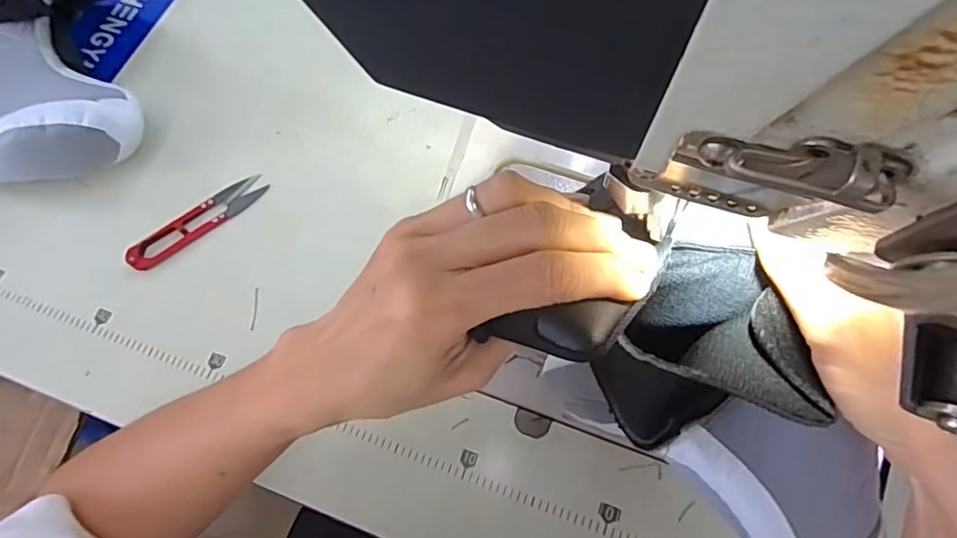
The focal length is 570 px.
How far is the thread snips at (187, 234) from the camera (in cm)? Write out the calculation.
Endpoints: (131, 268), (267, 184)
True size ≈ 13.0 cm
Size in pixels = √((267 − 131)² + (268 − 184)²) = 160 px
Depth = focal length × true size / size in pixels = 570 × 13.0 / 160 = 46.3 cm
